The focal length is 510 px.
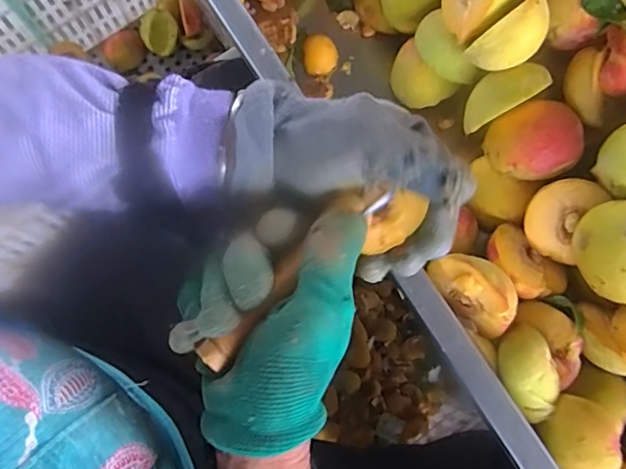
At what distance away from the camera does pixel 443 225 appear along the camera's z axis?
27.3 cm

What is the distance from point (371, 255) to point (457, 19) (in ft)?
0.630

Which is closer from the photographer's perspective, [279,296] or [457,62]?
[279,296]

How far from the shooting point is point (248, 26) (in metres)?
0.408

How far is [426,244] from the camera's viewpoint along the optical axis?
0.909ft

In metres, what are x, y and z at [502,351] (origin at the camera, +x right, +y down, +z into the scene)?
(0.132, 0.082, 0.356)

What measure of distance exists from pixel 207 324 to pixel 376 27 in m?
0.323

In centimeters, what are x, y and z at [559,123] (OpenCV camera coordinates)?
(17.4, -7.9, 36.0)

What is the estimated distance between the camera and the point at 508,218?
0.393m

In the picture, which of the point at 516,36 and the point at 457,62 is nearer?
the point at 516,36

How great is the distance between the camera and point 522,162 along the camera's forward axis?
1.214 feet

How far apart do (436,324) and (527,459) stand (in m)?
0.103

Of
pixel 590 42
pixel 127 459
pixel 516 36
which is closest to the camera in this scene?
pixel 127 459

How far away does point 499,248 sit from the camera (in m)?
0.374

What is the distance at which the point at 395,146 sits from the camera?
0.249 meters

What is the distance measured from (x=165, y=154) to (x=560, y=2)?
0.296 metres

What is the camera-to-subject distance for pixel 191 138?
0.879ft

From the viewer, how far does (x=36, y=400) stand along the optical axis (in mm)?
240

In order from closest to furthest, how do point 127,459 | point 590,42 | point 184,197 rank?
point 127,459
point 184,197
point 590,42

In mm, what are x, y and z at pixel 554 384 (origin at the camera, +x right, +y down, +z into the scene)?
(162, 101, 342)

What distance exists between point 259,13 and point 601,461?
44.2 centimetres

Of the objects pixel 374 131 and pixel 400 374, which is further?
pixel 400 374

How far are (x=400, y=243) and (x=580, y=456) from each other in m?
0.189
